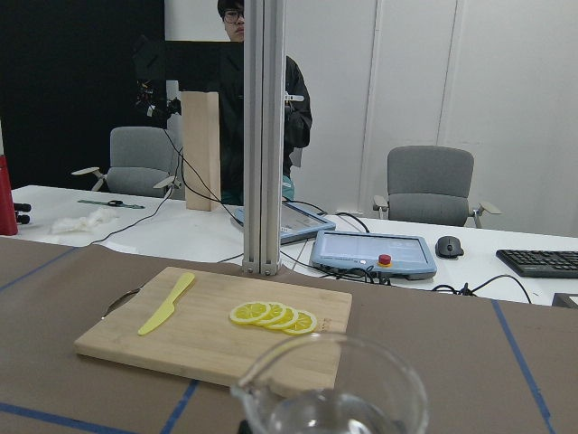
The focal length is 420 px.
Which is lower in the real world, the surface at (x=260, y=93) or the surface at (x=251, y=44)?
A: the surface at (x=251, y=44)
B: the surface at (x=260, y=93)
B
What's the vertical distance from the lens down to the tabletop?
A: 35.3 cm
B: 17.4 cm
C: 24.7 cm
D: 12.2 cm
A
